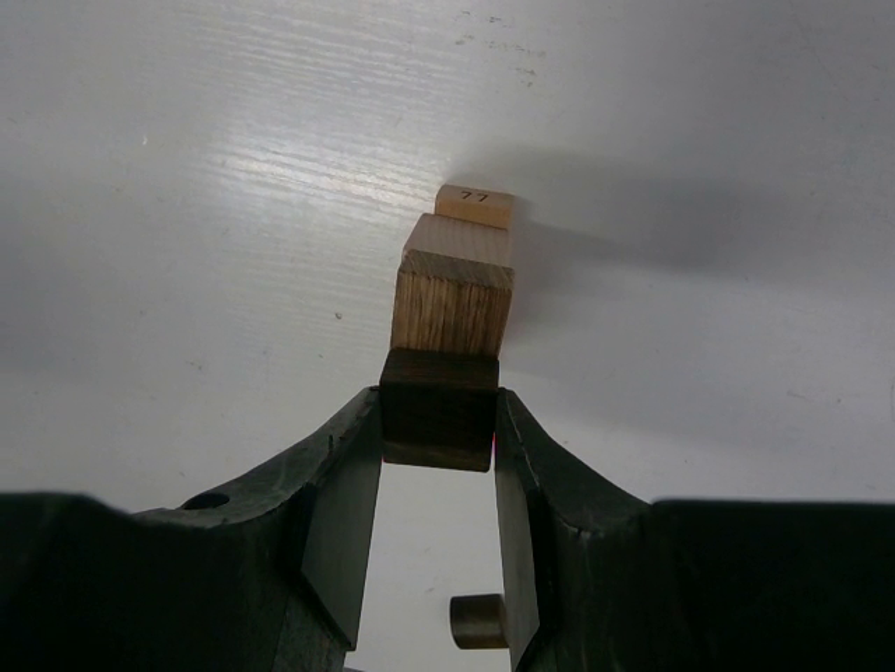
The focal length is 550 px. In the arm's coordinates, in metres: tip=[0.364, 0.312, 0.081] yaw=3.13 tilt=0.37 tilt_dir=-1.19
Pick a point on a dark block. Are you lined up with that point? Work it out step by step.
Dark block: at (437, 395)
Spot straight below the gripper: (439, 401)
Error right in the image ≈ 0.001 m
Error up in the image ≈ 0.007 m
Image right, in the arm's axes = (cos(yaw), sin(yaw)) = (cos(3.13), sin(3.13)) = (-1.000, 0.012)
Image up, in the arm's axes = (-sin(yaw), cos(yaw)) = (-0.012, -1.000)
Move = error right × image right + error up × image up = 0.001 × (-1.000, 0.012) + 0.007 × (-0.012, -1.000) = (-0.001, -0.007) m
Target = tip + move = (0.364, 0.312) + (-0.001, -0.007) = (0.363, 0.305) m
Distance to move = √((-0.001)² + (-0.007)²) = 0.007 m
Lined up (within 0.02 m)? 0.007 < 0.02, so yes
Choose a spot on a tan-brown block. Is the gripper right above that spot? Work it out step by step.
Tan-brown block: at (467, 203)
Spot straight below the gripper: (439, 401)
Error right in the image ≈ 0.000 m
Error up in the image ≈ 0.038 m
Image right, in the arm's axes = (cos(yaw), sin(yaw)) = (cos(3.13), sin(3.13)) = (-1.000, 0.012)
Image up, in the arm's axes = (-sin(yaw), cos(yaw)) = (-0.012, -1.000)
Move = error right × image right + error up × image up = 0.000 × (-1.000, 0.012) + 0.038 × (-0.012, -1.000) = (0.000, -0.038) m
Target = tip + move = (0.364, 0.312) + (0.000, -0.038) = (0.364, 0.274) m
Distance to move = √(0.000² + (-0.038)²) = 0.038 m
Lined up (within 0.02 m)? 0.038 ≥ 0.02, so no
